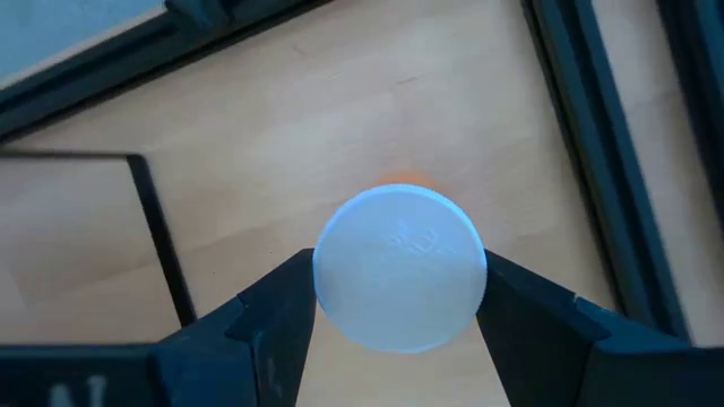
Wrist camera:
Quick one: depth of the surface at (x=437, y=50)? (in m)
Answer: I'd say 0.177m.
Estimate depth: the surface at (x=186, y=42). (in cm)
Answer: Estimated at 18.1cm.
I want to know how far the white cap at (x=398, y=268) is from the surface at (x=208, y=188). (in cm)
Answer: 14.9cm
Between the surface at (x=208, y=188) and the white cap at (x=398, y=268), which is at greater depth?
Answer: The surface at (x=208, y=188) is the farther one.
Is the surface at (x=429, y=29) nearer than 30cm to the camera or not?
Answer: yes
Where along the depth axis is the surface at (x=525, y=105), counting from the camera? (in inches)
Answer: Looks like 6.8in.
